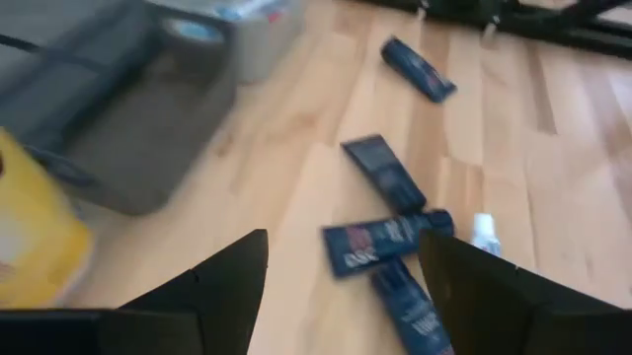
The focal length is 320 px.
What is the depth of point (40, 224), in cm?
18.9
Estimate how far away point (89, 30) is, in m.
0.307
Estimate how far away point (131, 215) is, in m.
0.269
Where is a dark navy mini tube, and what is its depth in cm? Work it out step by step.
Location: (405, 60)
Endpoints: (384, 43), (447, 96)
Apparent size = √((447 - 384)² + (96 - 43)²) = 82 px
True size ≈ 10.8 cm
Distance = focal length · true size / apparent size = 320 · 10.8 / 82 = 42.1 cm
